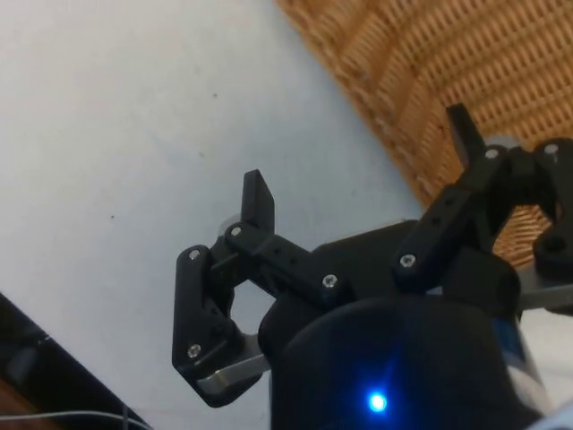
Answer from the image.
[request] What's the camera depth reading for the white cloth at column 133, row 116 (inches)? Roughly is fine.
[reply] 16 in
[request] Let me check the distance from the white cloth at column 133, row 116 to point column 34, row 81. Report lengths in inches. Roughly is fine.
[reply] 3 in
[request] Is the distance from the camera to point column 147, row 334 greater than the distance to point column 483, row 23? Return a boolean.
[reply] true
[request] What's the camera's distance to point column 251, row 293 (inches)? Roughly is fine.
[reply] 21 in
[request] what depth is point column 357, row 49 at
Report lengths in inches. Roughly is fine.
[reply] 13 in
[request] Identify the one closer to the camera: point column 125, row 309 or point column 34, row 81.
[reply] point column 34, row 81
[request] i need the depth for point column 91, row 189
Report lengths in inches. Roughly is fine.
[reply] 18 in
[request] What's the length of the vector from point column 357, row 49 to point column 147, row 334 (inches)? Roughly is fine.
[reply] 16 in
